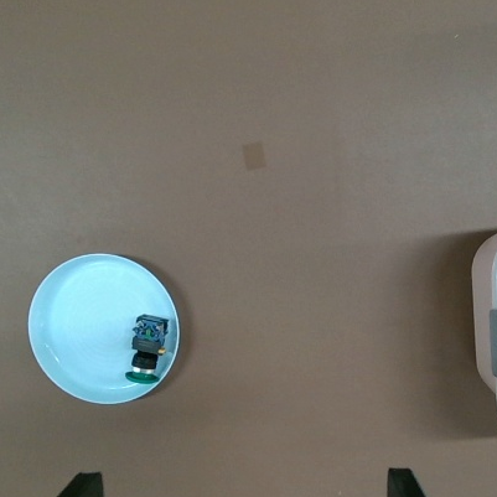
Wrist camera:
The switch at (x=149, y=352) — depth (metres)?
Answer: 0.574 metres.
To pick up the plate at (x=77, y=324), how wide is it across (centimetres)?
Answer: 18.6 centimetres.
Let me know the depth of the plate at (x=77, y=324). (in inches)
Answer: 23.4 inches.
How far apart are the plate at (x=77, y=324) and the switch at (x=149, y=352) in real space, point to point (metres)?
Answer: 0.102 metres.
